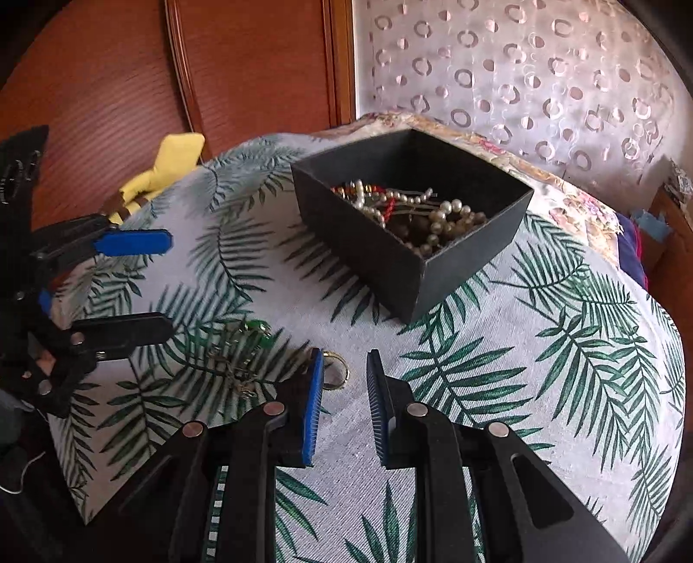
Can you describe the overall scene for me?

A table or bed-like surface is covered with a white cloth printed with green fern-like leaves, and an open dark box holding beaded jewelry sits on it. A ring-shaped item and a small tangle of jewelry lie on the cloth near black gripper jaws. Behind are reddish-brown wood panels and a pale curtain or wall covering with a pattern of circles.

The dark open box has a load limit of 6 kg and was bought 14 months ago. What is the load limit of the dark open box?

The load limit of the dark open box is 6 kg.

What is the distance between the camera and the point at (261,347)? Roughly is fine. Say it as you would aloud.

Fifteen centimetres

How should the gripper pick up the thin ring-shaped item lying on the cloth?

Close the jaws gently around its rim so that it doesn't bend or slip, and avoid pinching the cloth.

delta depth the point at (323,127) vs the point at (378,235)? Roughly is fine. Say it as you would aloud.

One hundred centimetres

Please compare the black box at (368,242) and the point at (171,166) and say which is nearer to the camera.

The black box

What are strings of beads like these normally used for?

Wearing as jewelry

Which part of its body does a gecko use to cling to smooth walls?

Its toe pads

